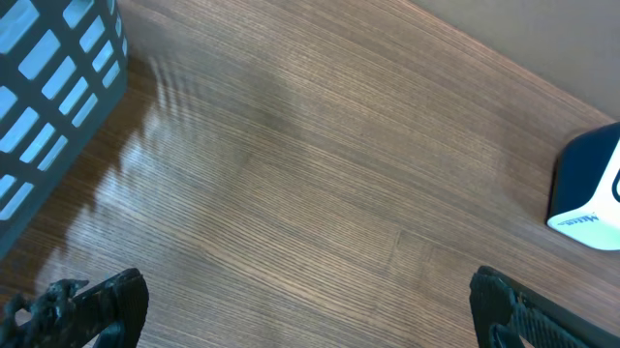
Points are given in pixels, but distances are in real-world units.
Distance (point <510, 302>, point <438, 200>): 10.7in
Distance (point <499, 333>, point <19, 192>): 10.3in
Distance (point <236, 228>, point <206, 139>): 3.4in
